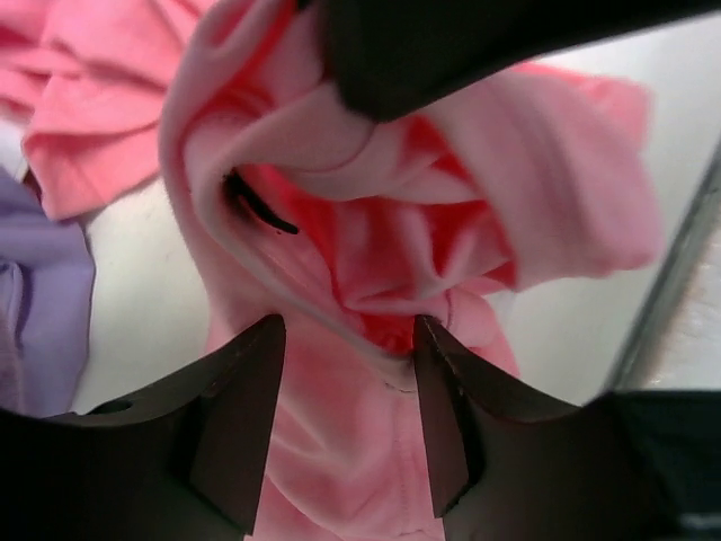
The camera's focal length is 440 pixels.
**Question:** I wonder if pixel (x=456, y=363) is further away from the camera than pixel (x=411, y=318).
**Answer:** no

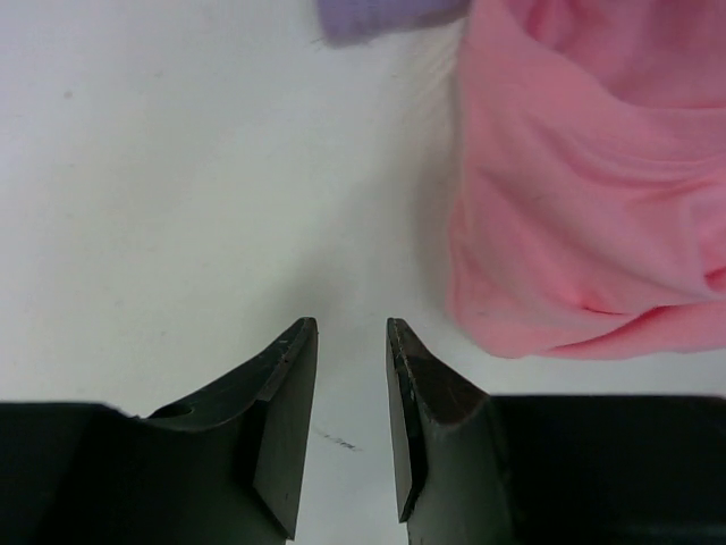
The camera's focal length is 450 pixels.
**Question:** I wonder if pixel (x=448, y=136) is further away from the camera than pixel (x=118, y=174).
**Answer:** no

